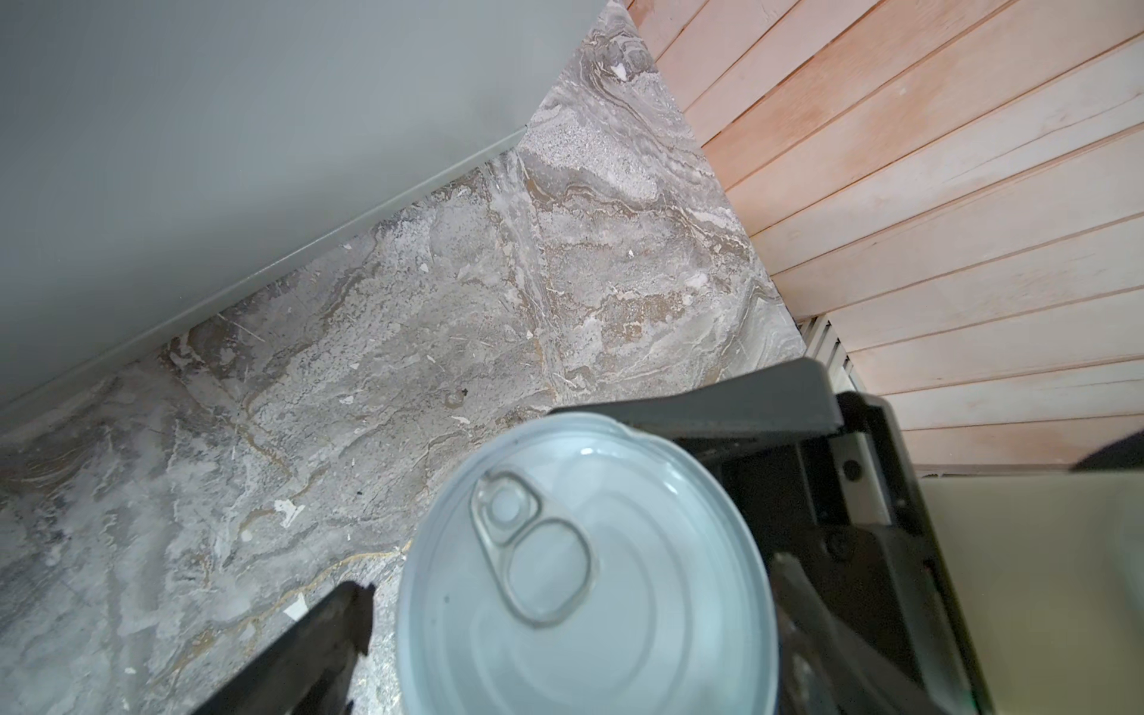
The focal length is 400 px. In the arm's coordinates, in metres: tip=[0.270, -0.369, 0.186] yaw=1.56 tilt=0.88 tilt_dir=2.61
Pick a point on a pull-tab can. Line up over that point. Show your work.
Pull-tab can: at (586, 594)
Where the gripper would land: (556, 601)
Error right in the image ≈ -0.002 m
Error up in the image ≈ 0.005 m
Image right, in the arm's axes = (cos(yaw), sin(yaw)) = (cos(1.56), sin(1.56)) = (0.011, 1.000)
Image up, in the arm's axes = (-sin(yaw), cos(yaw)) = (-1.000, 0.011)
Move = error right · image right + error up · image up = -0.002 · (0.011, 1.000) + 0.005 · (-1.000, 0.011) = (-0.005, -0.002) m
Target = tip + move = (0.270, -0.369) + (-0.005, -0.002) = (0.265, -0.371) m
Distance to move = √((-0.005)² + (-0.002)²) = 0.005 m
Lined up before moving (within 0.02 m)? 0.005 < 0.02, so yes
